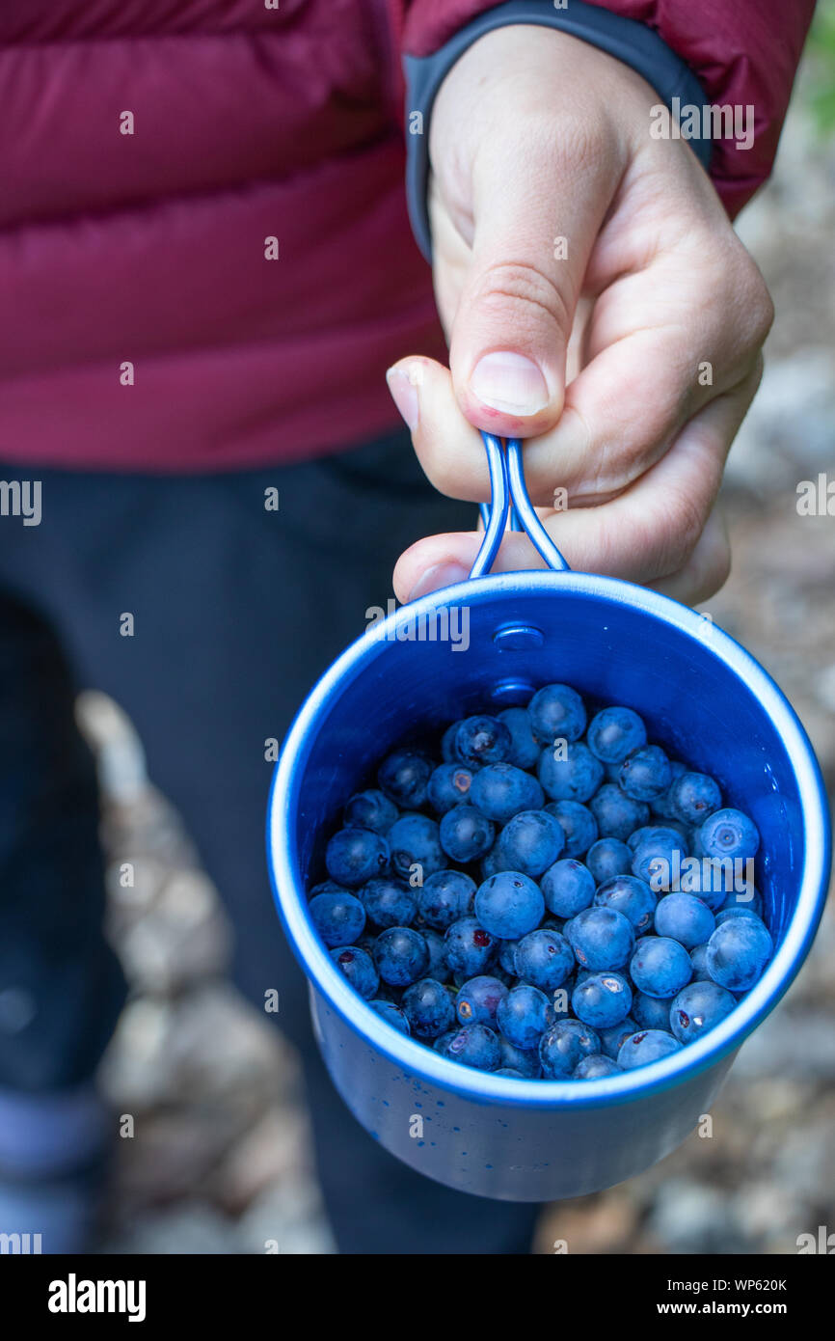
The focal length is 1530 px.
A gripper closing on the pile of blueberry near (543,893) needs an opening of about 3 inches.
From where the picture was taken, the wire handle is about 10 inches away.
